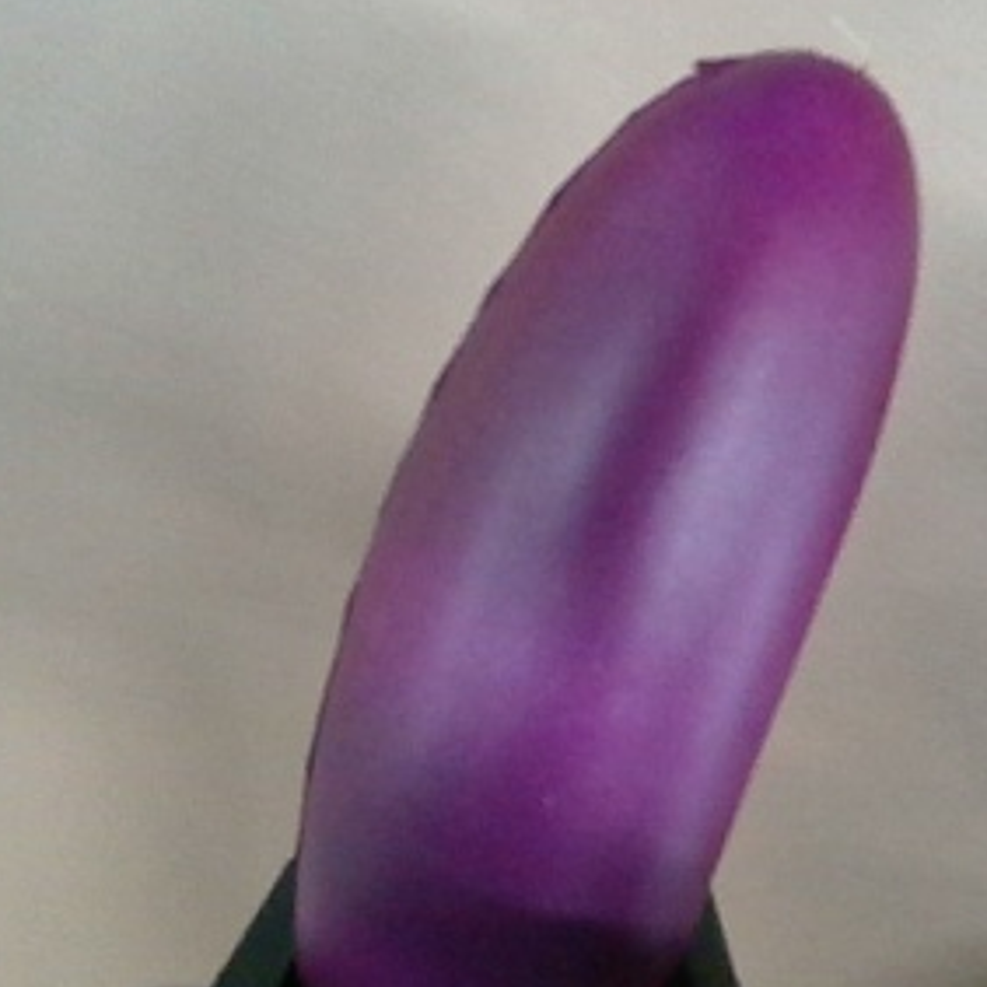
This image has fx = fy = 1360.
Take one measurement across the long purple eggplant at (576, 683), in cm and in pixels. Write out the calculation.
Actual span: about 3.8 cm
Edges: (346, 611), (761, 741)
Apparent span = sqrt((761 - 346)^2 + (741 - 611)^2) = 435 px
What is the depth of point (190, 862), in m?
0.259
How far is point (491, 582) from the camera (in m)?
0.109
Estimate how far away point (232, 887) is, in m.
0.260
